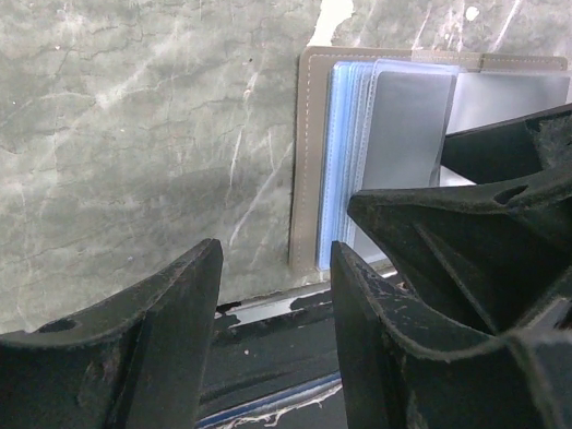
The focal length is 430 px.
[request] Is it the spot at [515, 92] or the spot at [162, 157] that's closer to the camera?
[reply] The spot at [162, 157].
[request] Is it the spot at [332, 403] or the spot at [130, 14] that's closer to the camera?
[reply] The spot at [130, 14].
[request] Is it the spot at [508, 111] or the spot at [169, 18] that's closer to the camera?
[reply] The spot at [169, 18].
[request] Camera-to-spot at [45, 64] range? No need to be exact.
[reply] About 0.13 meters.
